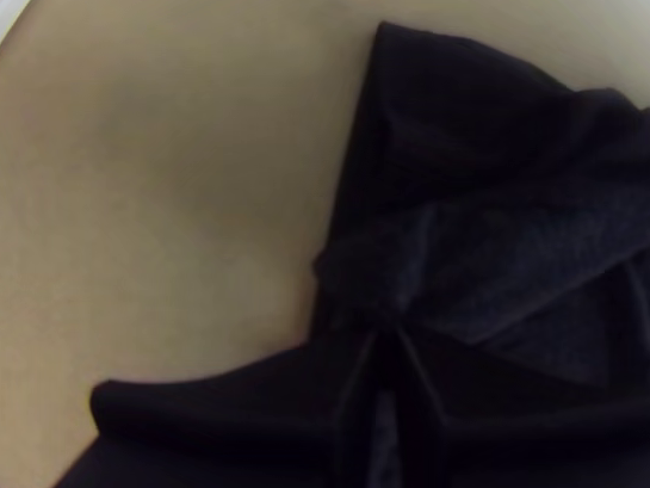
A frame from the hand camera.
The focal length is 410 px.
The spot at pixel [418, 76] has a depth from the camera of 16.2 centimeters.
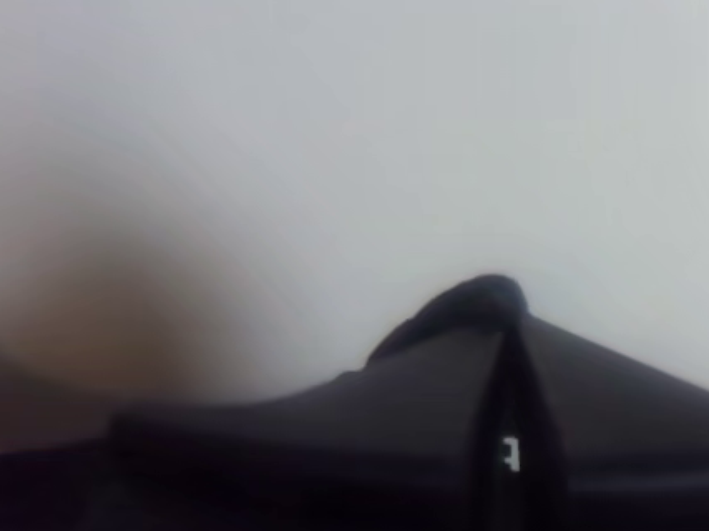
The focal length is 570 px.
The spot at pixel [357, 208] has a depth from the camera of 34.2 centimeters.
